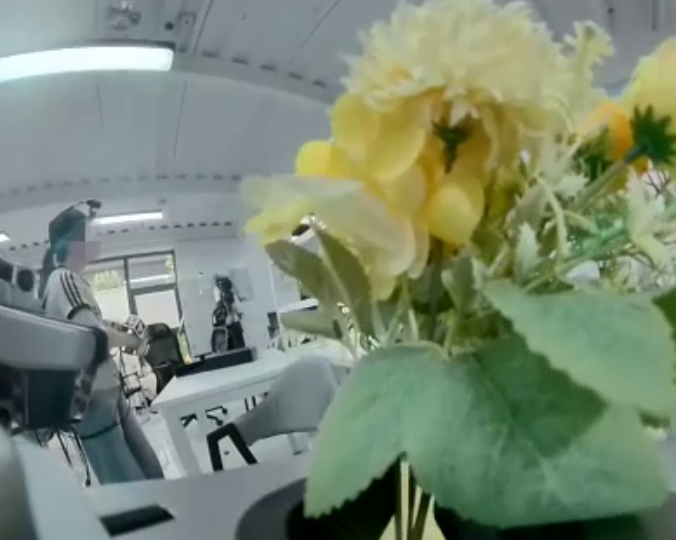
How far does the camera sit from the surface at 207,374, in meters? Looks like 1.241 m.
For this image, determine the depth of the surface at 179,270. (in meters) 4.972 m.
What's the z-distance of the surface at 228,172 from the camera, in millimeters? 3606 mm or so.
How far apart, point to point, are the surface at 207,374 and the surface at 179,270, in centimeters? Close to 445.2 cm.
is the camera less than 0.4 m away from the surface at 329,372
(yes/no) no
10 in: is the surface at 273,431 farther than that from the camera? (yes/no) yes
